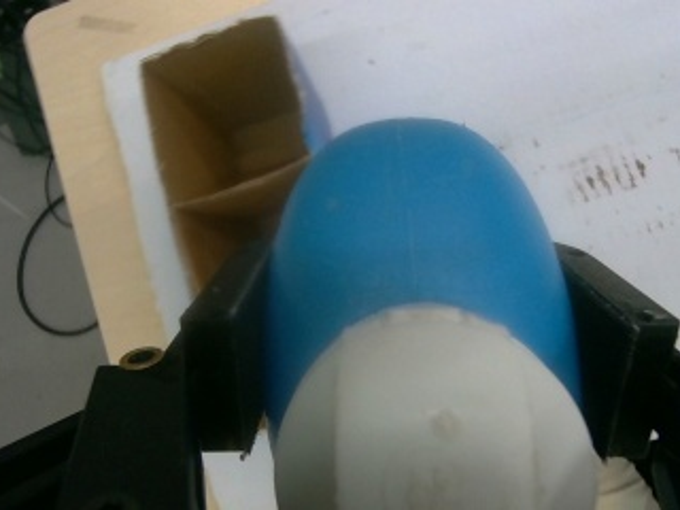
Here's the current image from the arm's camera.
Between point 32,222 and point 215,41, the one closer to the camera is point 215,41.
Between point 71,230 and point 587,22, the one closer to the camera is point 587,22.
Between point 589,111 and point 30,396, the one closer to the camera is point 589,111.
Point 13,207 appears at a camera distance of 1209 mm.
Point 71,230 and point 32,222 sit about 112 mm from each other.
